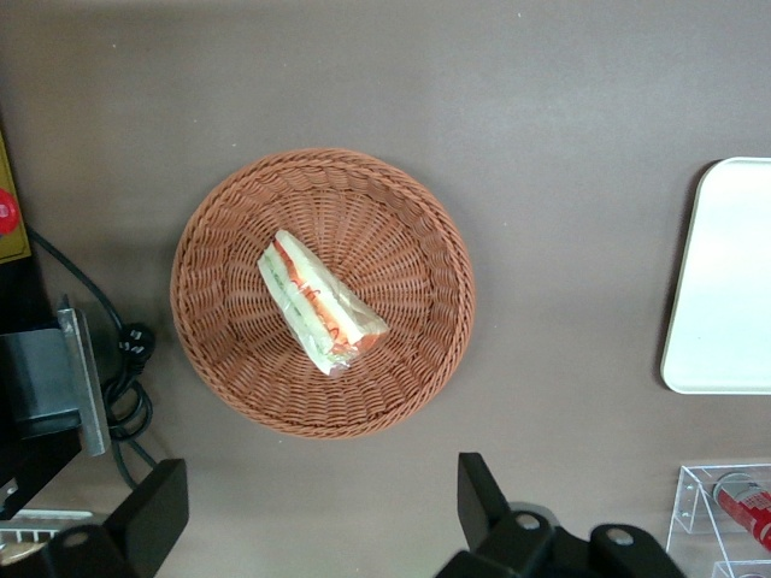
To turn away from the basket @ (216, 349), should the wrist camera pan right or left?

Right

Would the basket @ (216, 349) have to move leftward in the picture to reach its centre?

No

